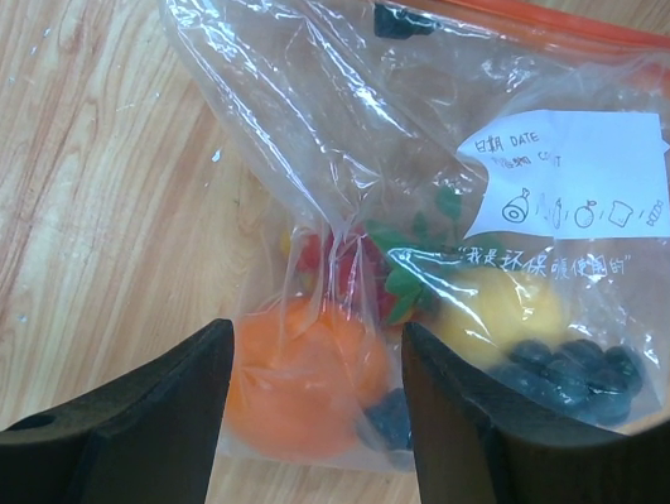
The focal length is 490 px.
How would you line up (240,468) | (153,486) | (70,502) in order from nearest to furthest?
(70,502)
(153,486)
(240,468)

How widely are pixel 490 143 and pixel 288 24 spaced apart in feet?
0.270

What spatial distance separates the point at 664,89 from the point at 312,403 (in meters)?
0.196

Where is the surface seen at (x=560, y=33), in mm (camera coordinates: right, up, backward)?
(72, 70, -158)

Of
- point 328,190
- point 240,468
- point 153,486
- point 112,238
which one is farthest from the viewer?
point 240,468

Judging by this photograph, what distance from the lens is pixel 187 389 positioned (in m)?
0.103

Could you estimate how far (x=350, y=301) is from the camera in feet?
0.659

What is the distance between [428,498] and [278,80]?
0.423 feet

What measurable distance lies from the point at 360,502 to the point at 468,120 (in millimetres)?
254

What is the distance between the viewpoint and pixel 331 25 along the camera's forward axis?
0.158m

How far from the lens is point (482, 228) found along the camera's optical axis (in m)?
0.178

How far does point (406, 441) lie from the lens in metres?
0.206

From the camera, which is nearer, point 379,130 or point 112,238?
point 379,130

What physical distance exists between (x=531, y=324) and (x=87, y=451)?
0.559 ft

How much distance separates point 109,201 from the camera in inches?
9.79

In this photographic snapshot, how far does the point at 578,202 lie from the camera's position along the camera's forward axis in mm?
203

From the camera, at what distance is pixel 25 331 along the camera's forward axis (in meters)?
0.247

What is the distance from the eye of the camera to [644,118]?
0.207 m

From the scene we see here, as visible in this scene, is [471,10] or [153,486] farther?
[471,10]

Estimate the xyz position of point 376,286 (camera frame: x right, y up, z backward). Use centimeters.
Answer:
(1.7, -1.4, -19.8)

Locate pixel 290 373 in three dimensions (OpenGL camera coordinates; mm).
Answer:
(-19, -52, -209)

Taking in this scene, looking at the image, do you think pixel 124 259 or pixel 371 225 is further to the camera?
pixel 124 259

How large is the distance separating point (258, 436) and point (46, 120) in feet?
0.589
